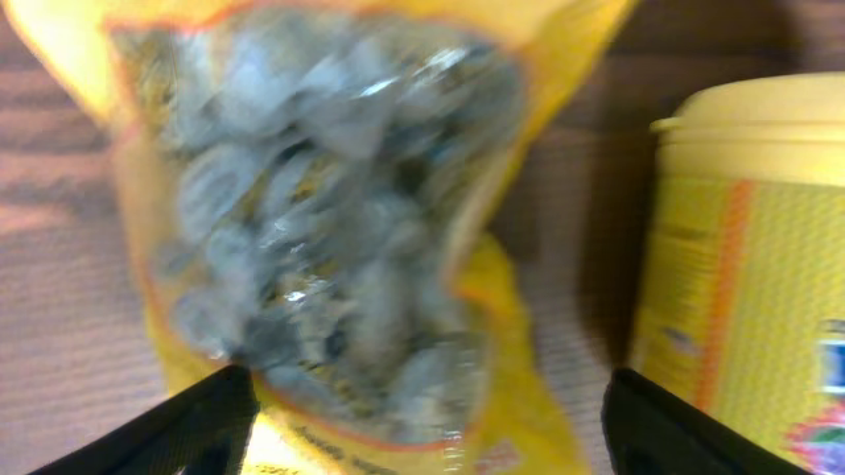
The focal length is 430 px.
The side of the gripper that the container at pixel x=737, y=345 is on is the right.
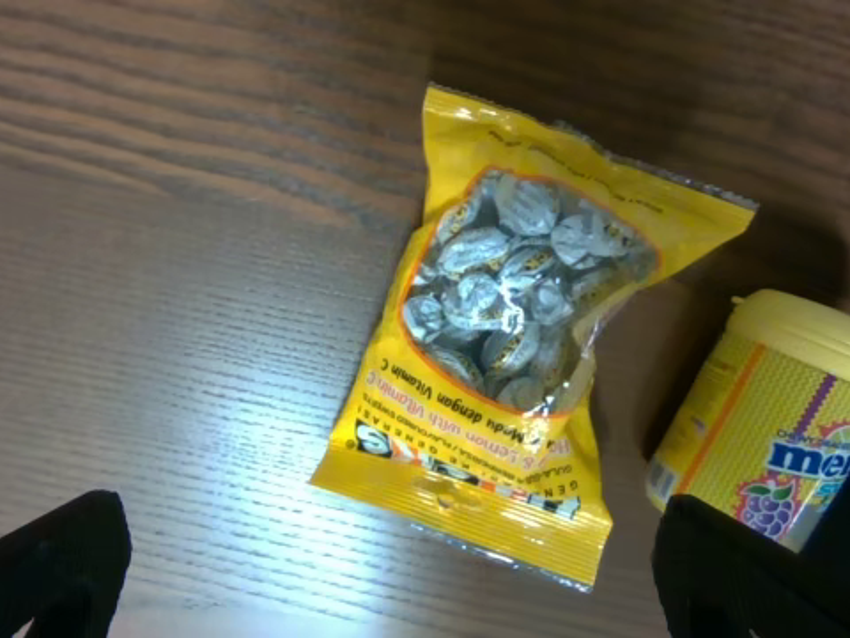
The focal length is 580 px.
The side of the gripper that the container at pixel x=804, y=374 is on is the right.
